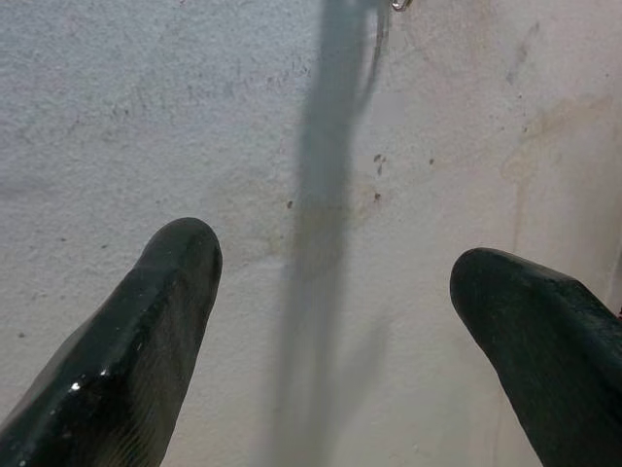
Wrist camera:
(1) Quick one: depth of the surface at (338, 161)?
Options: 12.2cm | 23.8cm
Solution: 23.8cm
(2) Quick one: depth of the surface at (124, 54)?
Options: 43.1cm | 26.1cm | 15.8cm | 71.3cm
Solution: 15.8cm
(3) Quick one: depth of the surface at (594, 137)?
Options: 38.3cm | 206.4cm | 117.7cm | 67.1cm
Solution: 38.3cm
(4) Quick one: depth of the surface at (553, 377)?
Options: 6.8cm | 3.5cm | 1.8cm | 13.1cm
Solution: 6.8cm
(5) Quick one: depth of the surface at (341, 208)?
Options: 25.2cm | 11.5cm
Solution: 25.2cm
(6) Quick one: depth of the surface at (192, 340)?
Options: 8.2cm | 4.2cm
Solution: 8.2cm
